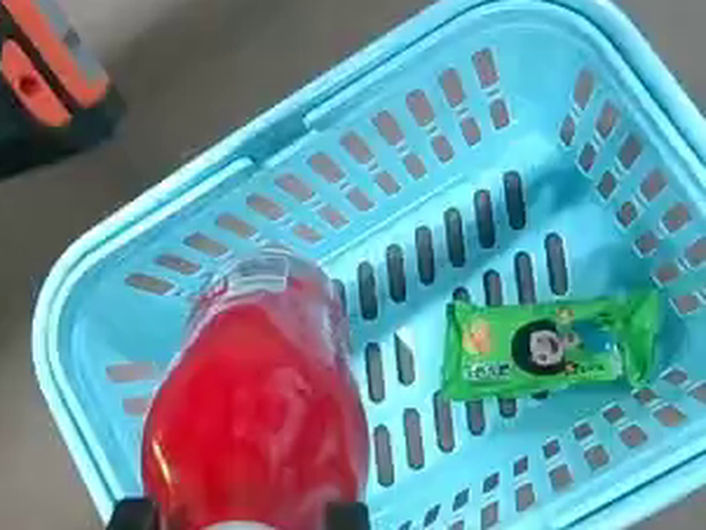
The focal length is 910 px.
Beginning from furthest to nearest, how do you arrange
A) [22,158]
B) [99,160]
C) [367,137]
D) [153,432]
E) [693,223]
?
[99,160], [367,137], [693,223], [22,158], [153,432]

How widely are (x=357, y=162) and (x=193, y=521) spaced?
13.98 inches

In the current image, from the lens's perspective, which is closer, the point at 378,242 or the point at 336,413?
the point at 336,413

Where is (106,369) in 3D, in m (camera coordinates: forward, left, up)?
(0.462, 0.127, -0.053)

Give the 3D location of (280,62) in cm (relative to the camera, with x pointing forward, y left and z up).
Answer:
(62.0, 5.1, 14.0)

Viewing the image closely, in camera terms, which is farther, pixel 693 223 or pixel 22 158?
pixel 693 223

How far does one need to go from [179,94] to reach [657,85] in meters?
0.353

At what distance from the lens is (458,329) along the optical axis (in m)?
0.546

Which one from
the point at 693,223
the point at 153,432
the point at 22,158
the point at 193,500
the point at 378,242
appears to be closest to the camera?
the point at 193,500

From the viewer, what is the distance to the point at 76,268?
43.5cm

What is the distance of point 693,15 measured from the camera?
568 millimetres

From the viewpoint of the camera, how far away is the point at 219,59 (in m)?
0.630

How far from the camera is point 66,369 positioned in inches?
17.10

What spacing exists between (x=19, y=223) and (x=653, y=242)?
434mm

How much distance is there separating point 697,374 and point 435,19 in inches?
8.73

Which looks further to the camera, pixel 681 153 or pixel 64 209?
pixel 64 209

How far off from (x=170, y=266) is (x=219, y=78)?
0.196 metres

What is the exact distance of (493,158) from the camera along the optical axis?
0.576 meters

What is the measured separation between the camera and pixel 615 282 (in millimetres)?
556

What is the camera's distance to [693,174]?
393mm

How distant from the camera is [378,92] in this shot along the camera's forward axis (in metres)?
0.431

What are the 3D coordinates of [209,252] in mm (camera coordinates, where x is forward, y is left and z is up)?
(496, 79, 7)

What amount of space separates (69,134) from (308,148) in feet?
0.721
